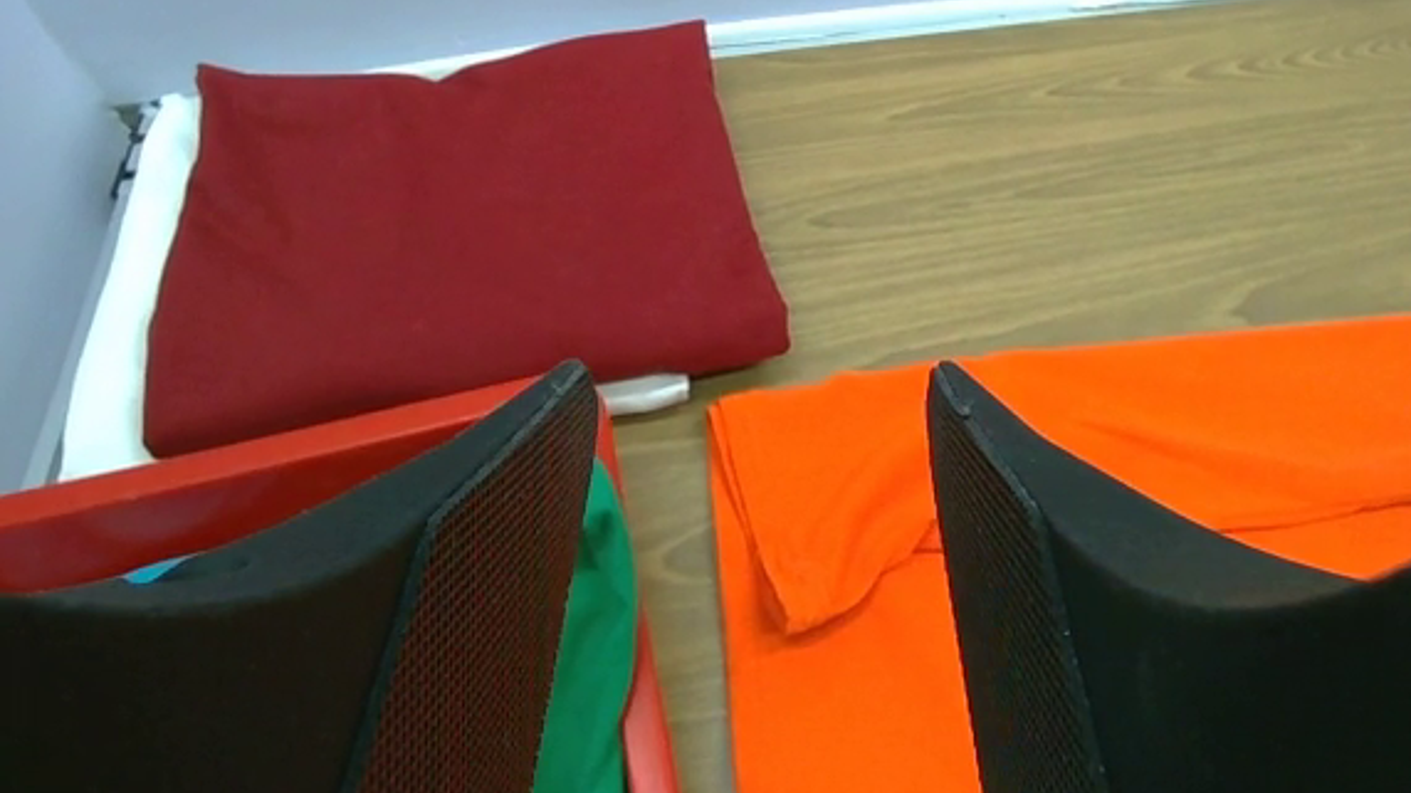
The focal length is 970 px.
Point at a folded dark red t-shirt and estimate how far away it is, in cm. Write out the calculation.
Pixel: (446, 240)
Opposite edges: (166, 264), (740, 178)
Size in the image = √((740 − 166)² + (264 − 178)²) = 580 px
Real size ≈ 26.2 cm
Depth = focal length × real size / size in the image = 970 × 26.2 / 580 = 43.8 cm
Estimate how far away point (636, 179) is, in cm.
47.4
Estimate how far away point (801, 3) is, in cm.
61.9
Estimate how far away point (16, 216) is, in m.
0.488
